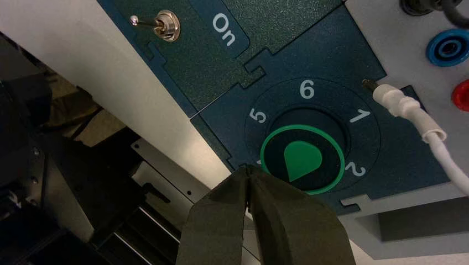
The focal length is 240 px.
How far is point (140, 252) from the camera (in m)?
0.345
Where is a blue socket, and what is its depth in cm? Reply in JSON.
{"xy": [447, 48], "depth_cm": 9.1}
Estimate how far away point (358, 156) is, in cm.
12.4
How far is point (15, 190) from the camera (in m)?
0.270
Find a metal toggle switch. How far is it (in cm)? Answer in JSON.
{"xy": [165, 26], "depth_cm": 12.8}
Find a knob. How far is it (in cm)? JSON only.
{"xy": [302, 160], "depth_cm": 11.7}
